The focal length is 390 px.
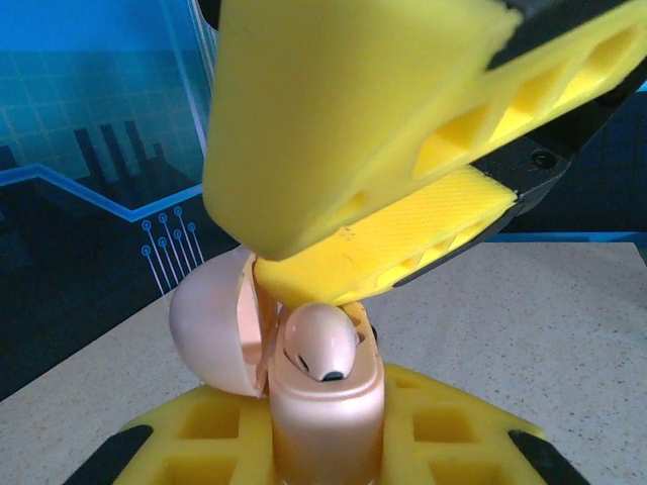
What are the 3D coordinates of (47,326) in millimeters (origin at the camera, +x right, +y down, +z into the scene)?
(-377, 116, 531)

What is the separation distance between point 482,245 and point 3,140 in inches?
27.17

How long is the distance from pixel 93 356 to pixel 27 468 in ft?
0.606

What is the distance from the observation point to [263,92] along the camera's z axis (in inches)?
1.76

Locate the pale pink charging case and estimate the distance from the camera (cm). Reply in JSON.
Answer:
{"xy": [324, 424], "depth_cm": 5.9}

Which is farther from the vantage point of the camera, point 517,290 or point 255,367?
point 517,290

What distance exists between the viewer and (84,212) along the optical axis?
0.580 meters

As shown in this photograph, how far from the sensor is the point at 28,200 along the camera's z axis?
51.6 cm

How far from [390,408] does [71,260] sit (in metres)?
0.620

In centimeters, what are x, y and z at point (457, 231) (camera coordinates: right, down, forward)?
(3.2, -0.2, 9.3)

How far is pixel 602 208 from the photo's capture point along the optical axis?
600mm

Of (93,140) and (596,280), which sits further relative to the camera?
(93,140)

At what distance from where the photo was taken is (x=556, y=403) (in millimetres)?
323

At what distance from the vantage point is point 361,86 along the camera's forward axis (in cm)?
3.9

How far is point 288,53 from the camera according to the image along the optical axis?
4.2 centimetres

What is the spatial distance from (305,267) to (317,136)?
48mm

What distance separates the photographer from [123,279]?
2.079 ft

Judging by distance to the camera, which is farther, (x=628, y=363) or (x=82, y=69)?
(x=82, y=69)
